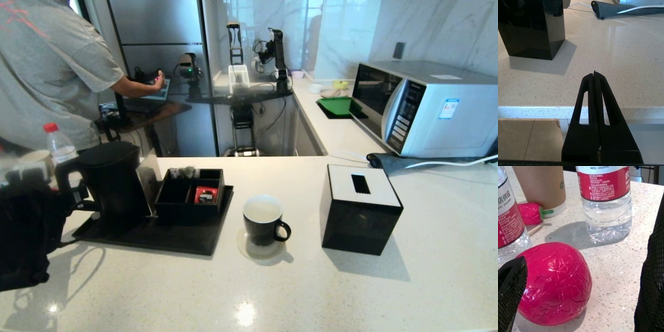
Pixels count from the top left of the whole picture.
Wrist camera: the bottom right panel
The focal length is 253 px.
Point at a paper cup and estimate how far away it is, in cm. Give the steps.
Position in the image: (540, 172)
Edge pixels: (519, 182), (563, 178)
Span in pixels = sqrt((563 - 519)**2 + (182 - 178)**2) = 44 px
True span ~ 6.5 cm
Distance = focal length * true span / span in pixels = 253 * 6.5 / 44 = 37.4 cm
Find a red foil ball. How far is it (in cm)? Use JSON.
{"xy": [555, 283], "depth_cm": 21.2}
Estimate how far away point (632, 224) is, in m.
0.371
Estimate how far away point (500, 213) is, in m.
0.239
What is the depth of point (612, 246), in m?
0.339
